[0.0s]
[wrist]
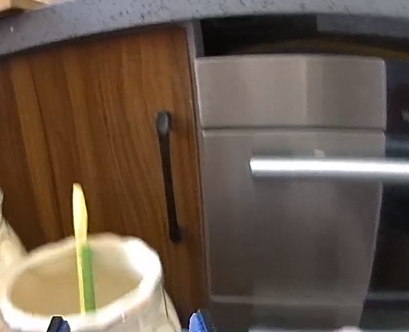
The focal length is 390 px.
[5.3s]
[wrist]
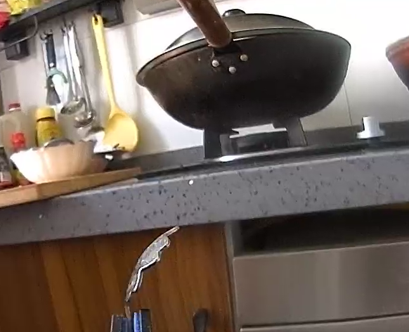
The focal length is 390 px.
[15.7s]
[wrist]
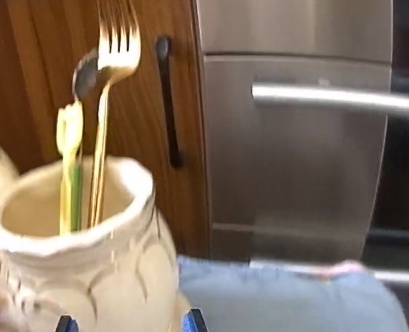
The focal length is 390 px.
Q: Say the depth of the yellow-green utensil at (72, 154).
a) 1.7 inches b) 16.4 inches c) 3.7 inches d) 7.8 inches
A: d
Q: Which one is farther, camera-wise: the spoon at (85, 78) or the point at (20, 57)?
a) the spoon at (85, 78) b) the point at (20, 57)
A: b
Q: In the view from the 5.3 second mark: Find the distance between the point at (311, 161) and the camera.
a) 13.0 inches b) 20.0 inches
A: a
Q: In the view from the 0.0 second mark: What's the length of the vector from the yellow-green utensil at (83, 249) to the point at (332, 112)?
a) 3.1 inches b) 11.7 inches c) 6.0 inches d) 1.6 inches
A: b
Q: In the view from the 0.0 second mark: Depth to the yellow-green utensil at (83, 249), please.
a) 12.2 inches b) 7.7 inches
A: b
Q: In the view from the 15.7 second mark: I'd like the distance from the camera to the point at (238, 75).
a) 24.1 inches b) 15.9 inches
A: b
